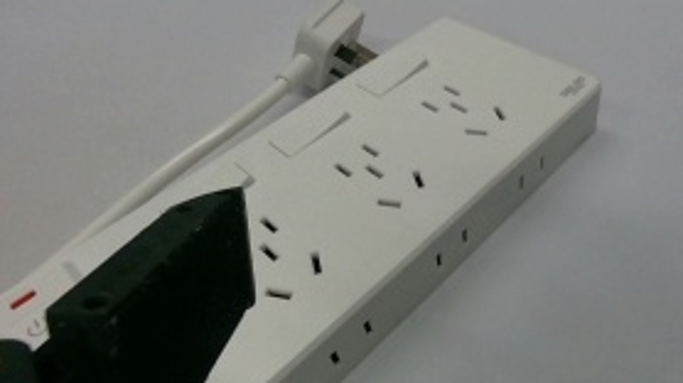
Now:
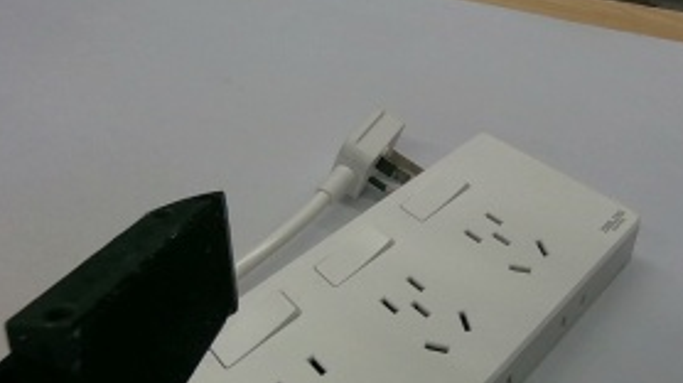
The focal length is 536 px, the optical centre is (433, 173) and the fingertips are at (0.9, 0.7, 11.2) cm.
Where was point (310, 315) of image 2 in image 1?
[263, 182]
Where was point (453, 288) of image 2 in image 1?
[408, 152]
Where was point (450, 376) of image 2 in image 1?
[401, 227]
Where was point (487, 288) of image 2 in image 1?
[442, 150]
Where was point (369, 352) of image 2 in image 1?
[321, 211]
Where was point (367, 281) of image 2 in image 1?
[321, 150]
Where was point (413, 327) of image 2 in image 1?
[366, 187]
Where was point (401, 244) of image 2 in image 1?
[357, 117]
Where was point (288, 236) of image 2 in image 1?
[246, 121]
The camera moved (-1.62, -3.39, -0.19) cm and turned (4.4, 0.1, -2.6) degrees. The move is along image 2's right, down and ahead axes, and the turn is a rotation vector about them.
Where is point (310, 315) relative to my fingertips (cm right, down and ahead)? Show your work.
Match in image 1: (263, 182)
Lens distortion: small
Corrected for the turn = (263, 182) rotated by (-4.4, -0.1, 2.6) degrees = (260, 216)
Disparity in y = 216 − 315 = -99 px
Pixels from centre = 216 − 173 = 43 px
Depth = (focal length × move down − pixels from centre × move ahead) / disparity = (536 × (-3.39) − 43 × (-0.19)) / (-99) = (-1817.04 − (-8.17)) / (-99) = -1808.87 / (-99) = 18.3 cm
Right of the camera = (x − centre x) × depth / focal length = (310 − 433) × 18.3 / 536 = -4.2 cm
Down from the camera = (y − centre y) × depth / focal length = (315 − 173) × 18.3 / 536 = 4.8 cm
From the fingertips = (right, down, depth) − fingertips = (-4.2, 4.8, 18.3) − (0.9, 0.7, 11.2) = (-5.1, 4.1, 7.1) cm
If I closed now, would that point be between the fingertips? no
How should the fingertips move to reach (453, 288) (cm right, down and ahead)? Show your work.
Match in image 1: (408, 152)
Lens distortion: small
Corrected for the turn = (408, 152) rotated by (-4.4, -0.1, 2.6) degrees = (407, 192)
Disparity in y = 192 − 288 = -96 px
Pixels from centre = 192 − 173 = 19 px
Depth = (focal length × move down − pixels from centre × move ahead) / disparity = (536 × (-3.39) − 19 × (-0.19)) / (-96) = (-1817.04 − (-3.61)) / (-96) = -1813.43 / (-96) = 18.9 cm
Right of the camera = (x − centre x) × depth / focal length = (453 − 433) × 18.9 / 536 = 0.7 cm
Down from the camera = (y − centre y) × depth / focal length = (288 − 173) × 18.9 / 536 = 4.1 cm
From the fingertips = (right, down, depth) − fingertips = (0.7, 4.1, 18.9) − (0.9, 0.7, 11.2) = (-0.2, 3.4, 7.7) cm
If I closed now, would that point be between the fingertips? no
